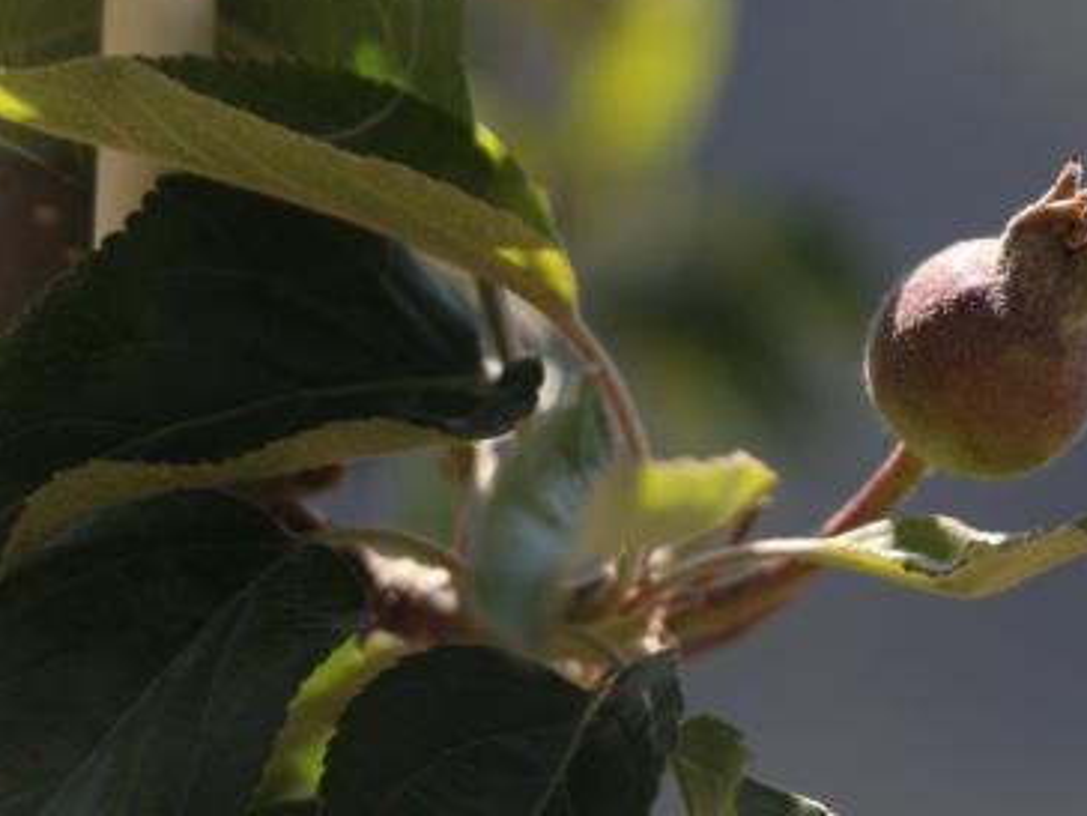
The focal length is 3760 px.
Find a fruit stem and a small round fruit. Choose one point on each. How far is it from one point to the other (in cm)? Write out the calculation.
Fruit stem: pixel (786, 575), depth ≈ 33.4 cm
Small round fruit: pixel (1004, 336), depth ≈ 31.4 cm
Offset in the image plane ≈ 2.8 cm
Depth offset = 33.4 − 31.4 = 2.0 cm
Total distance = √(offset in the image plane² + depth offset²) = √(2.8² + 2.0²) = 3.4 cm
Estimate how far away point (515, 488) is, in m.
0.27
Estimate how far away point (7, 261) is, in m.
0.34
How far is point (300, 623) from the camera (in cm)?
31.2
